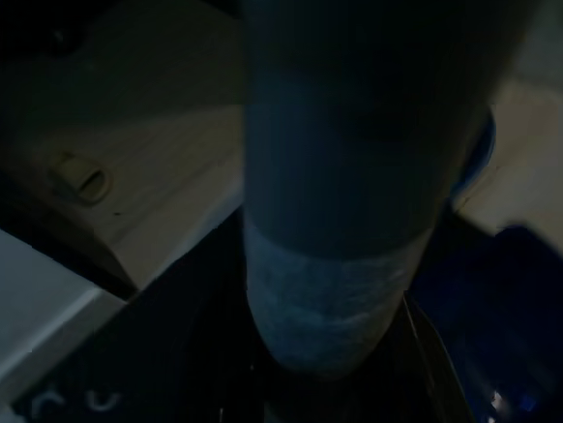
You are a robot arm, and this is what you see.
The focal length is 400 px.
Input: quick q: the spot at pixel <353, 45> under 2 centimeters from the cam? Return a boolean.
Output: false
Input: Is distance camera to the spot at pixel <556, 72> smaller than 52 centimeters? Return a boolean.
Output: false
Input: Depth of the spot at pixel <548, 140> from the viewer?
Output: roughly 77.7 centimeters
Input: how much behind the spot at pixel <505, 57> is the spot at pixel <528, 91>
Output: roughly 78.2 centimeters
Input: Roughly how far is the spot at pixel <528, 91> from the spot at pixel <556, 72> in the actual scene?
Output: roughly 8.0 centimeters
Input: Do you think the spot at pixel <93, 241> or the spot at pixel <265, 415> is closer to the camera?
Output: the spot at pixel <265, 415>
Input: What is the true 3D distance from the spot at pixel <548, 140> to the spot at pixel <505, 57>?
Output: roughly 90.4 centimeters
